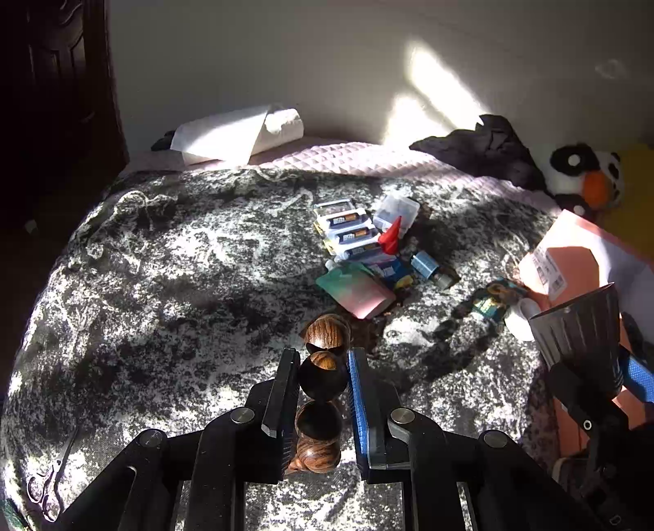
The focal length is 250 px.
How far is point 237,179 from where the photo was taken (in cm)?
43.5

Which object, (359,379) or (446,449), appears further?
(359,379)

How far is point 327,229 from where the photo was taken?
384 mm

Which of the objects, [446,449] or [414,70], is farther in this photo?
[414,70]

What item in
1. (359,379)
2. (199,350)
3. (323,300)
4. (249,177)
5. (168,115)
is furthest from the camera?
(168,115)

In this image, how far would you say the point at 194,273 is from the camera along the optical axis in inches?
12.33

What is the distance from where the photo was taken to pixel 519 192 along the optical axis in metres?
0.551

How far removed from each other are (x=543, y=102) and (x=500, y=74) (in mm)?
164

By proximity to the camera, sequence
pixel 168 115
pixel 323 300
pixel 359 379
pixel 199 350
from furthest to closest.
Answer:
pixel 168 115
pixel 323 300
pixel 199 350
pixel 359 379

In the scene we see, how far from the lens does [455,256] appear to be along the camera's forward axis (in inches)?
15.67

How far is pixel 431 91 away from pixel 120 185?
0.672 meters

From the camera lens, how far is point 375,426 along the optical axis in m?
0.076

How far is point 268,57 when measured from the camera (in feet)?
1.550

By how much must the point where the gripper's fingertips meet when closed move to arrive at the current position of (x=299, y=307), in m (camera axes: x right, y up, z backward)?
(-0.027, -0.002, -0.176)

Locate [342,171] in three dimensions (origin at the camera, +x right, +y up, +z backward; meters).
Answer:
(0.030, 0.179, -0.486)

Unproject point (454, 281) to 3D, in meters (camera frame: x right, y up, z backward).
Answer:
(0.176, -0.011, -0.367)

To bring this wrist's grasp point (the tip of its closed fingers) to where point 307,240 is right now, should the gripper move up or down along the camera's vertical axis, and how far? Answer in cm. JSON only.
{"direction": "up", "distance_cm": 7.7}

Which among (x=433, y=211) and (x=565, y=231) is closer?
(x=565, y=231)

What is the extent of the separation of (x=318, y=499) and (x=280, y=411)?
0.182 m

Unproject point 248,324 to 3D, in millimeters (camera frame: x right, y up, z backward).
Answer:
(-78, -52, -286)

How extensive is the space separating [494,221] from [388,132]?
0.327m

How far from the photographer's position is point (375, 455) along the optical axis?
68mm

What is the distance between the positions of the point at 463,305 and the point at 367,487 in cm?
24.6

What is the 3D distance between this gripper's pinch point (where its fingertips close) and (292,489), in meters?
0.158

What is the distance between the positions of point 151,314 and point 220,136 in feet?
1.033

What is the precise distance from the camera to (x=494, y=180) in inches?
21.93

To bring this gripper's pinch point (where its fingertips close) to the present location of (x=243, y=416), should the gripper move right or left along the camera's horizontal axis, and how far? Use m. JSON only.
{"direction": "left", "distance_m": 0.024}
